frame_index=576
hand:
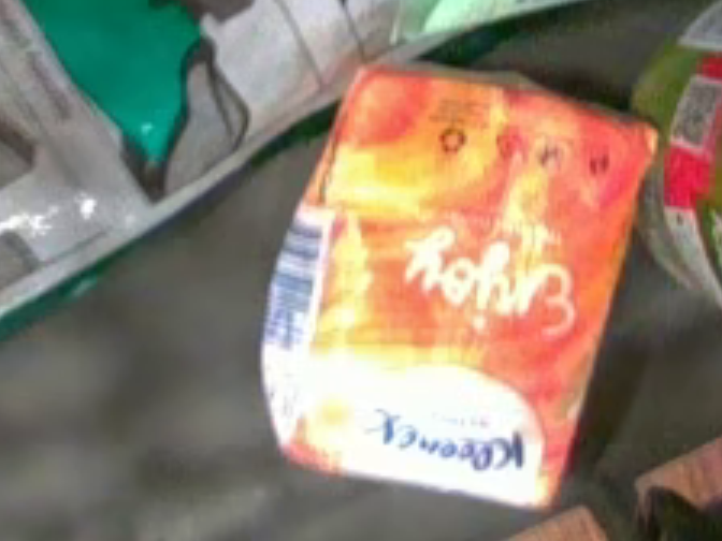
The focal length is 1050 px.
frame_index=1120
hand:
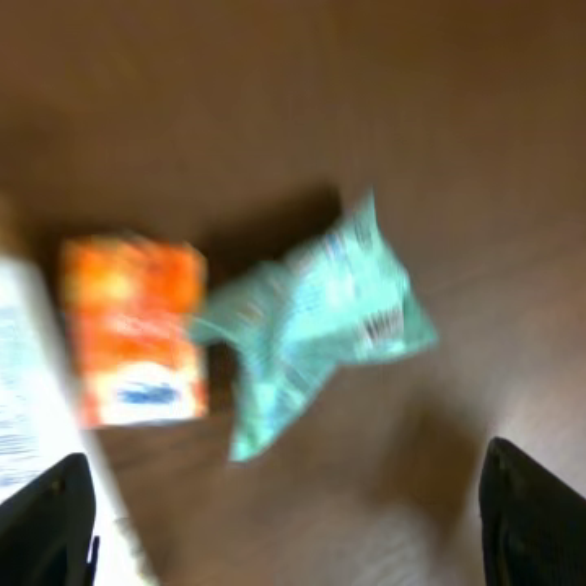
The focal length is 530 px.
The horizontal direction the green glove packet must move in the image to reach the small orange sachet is left.
